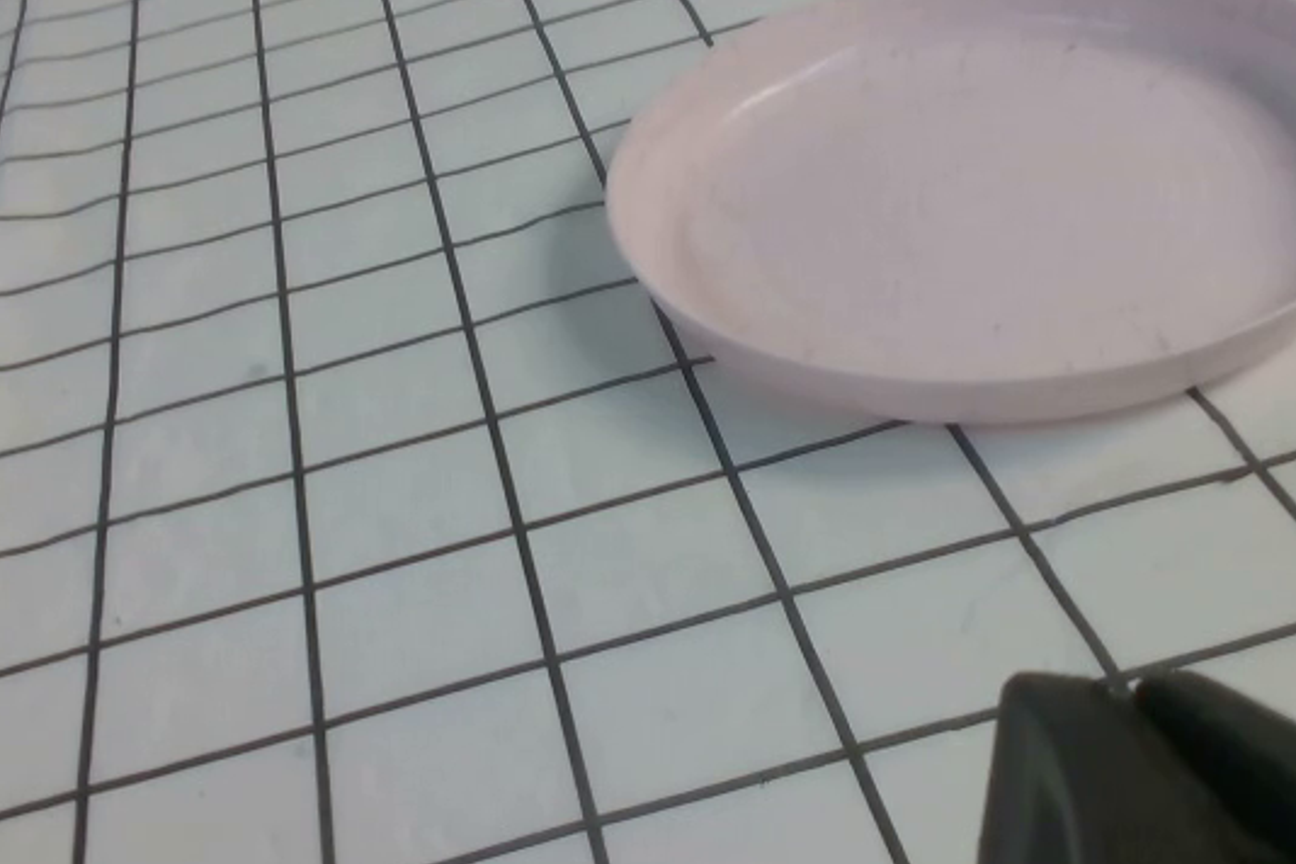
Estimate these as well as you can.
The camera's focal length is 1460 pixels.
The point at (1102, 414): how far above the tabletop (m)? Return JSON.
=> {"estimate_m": 0.000}
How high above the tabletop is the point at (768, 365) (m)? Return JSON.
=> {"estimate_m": 0.016}
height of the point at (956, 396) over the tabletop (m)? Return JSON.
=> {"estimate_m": 0.015}
